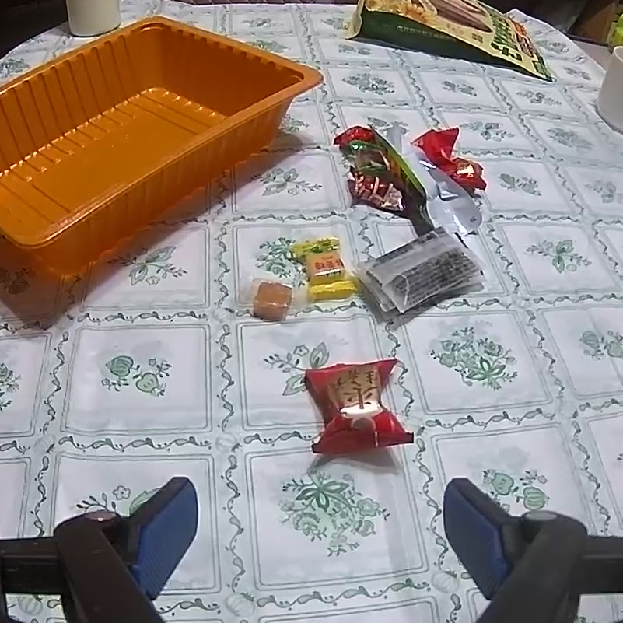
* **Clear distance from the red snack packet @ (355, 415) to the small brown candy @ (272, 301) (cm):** 4.8 centimeters
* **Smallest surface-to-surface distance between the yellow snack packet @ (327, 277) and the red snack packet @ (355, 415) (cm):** 6.4 centimeters
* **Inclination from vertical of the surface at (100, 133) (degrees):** 88°
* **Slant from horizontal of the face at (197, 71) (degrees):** 76°
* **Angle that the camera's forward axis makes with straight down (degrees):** 41°
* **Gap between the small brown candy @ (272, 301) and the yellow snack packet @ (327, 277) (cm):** 1.3 centimeters
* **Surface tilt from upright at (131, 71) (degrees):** 14°
